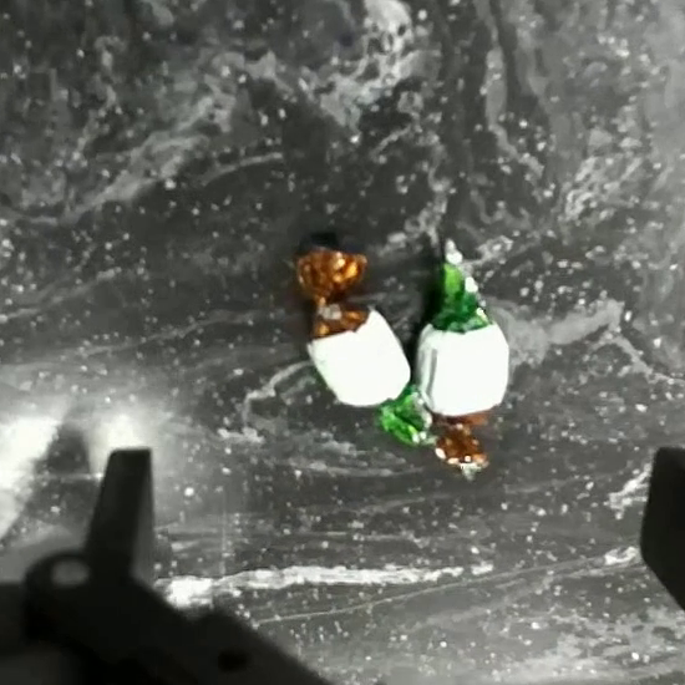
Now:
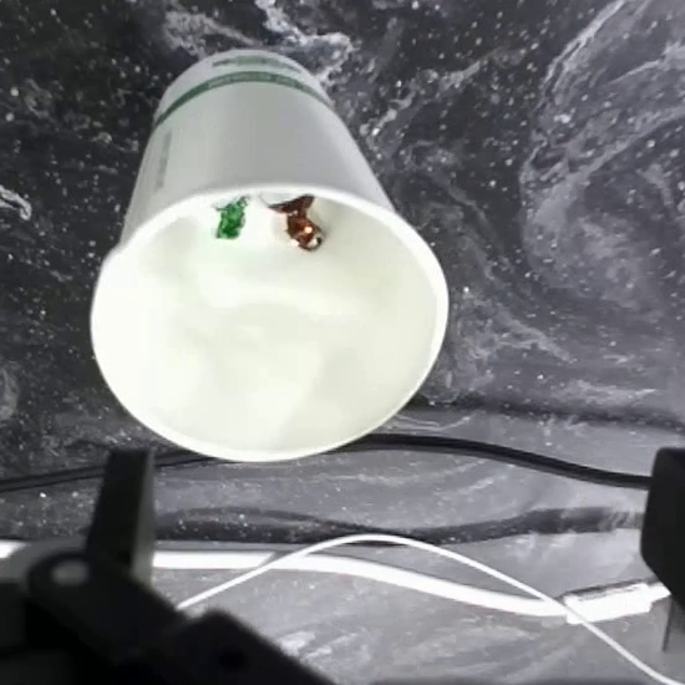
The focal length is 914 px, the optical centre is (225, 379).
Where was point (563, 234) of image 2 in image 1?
out of view
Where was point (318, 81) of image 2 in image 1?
out of view
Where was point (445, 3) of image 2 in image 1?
out of view
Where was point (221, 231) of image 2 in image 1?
out of view
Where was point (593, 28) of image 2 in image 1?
out of view
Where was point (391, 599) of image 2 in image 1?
out of view
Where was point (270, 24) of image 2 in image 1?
out of view
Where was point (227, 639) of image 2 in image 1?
on the gripper
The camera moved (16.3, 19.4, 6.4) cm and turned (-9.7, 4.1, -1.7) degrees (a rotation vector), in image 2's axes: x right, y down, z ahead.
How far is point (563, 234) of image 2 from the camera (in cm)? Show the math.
Same point in image 1: out of view, so can't triangulate
Estimated depth ≈ 34.5 cm
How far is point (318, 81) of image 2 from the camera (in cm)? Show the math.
Same point in image 1: out of view, so can't triangulate
Estimated depth ≈ 29.8 cm
